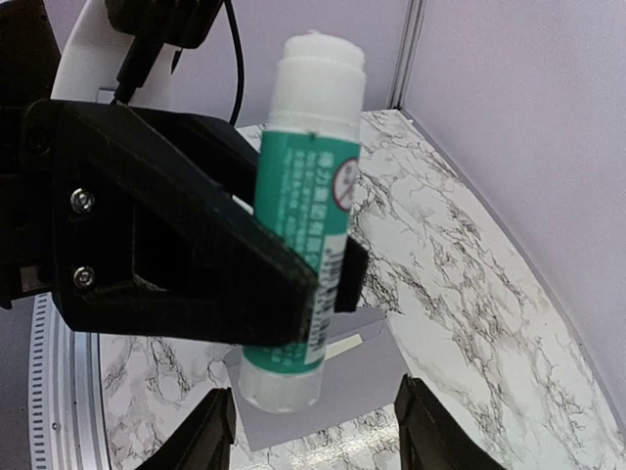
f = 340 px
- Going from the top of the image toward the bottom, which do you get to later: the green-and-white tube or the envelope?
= the envelope
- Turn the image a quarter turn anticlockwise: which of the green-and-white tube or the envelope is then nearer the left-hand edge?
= the green-and-white tube
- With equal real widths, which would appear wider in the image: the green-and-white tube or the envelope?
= the green-and-white tube
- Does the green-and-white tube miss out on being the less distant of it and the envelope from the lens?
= no
